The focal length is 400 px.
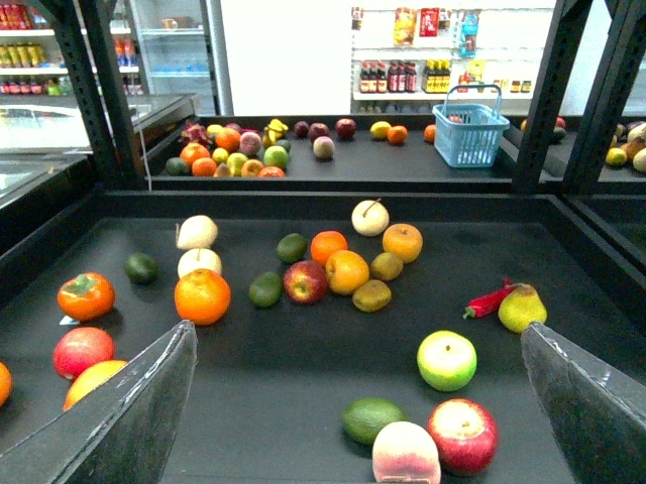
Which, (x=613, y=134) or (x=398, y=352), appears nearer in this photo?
(x=398, y=352)

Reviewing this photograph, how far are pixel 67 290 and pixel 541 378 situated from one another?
30.64 inches

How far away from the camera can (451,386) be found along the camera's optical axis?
56.5 cm

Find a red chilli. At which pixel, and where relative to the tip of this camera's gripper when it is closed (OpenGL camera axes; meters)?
(489, 298), offset (0.293, -0.073, -0.624)

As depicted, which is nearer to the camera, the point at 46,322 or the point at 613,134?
the point at 46,322

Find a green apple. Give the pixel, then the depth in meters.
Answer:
(446,360), 0.562 meters

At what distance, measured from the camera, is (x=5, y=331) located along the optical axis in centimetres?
69.5

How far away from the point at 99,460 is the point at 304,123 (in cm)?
173.9

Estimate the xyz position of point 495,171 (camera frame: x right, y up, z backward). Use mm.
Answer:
(579, 251, -1345)

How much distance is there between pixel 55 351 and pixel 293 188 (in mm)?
696

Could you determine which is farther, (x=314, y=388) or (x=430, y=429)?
(x=314, y=388)

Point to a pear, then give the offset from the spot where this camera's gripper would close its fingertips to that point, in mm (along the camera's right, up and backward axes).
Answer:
[522,308], offset (320, -79, -557)

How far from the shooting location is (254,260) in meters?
0.883

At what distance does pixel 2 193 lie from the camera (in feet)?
2.671

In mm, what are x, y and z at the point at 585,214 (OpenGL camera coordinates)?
(610, 75, -924)

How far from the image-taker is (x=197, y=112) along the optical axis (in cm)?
187.4

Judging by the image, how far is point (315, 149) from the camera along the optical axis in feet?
4.795

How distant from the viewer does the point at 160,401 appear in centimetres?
8.2

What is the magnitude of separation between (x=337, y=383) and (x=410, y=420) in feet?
0.381

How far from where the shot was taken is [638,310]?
694mm
